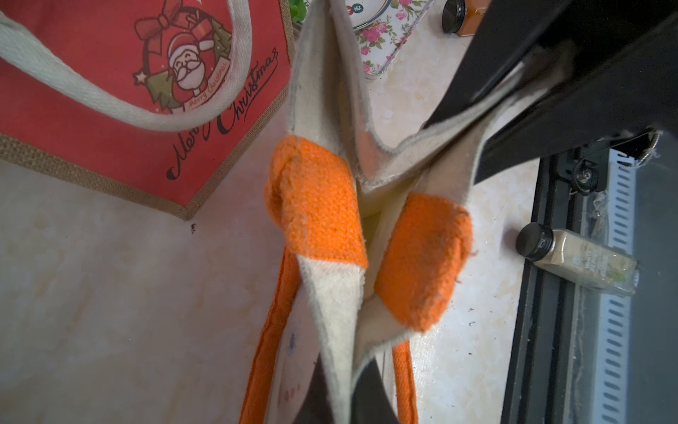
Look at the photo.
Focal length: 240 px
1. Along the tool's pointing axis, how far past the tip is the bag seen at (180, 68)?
Around 179 millimetres to go.
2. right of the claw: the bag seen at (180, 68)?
No
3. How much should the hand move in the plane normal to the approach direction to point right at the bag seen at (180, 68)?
You'd move 145 millimetres left and 93 millimetres up.
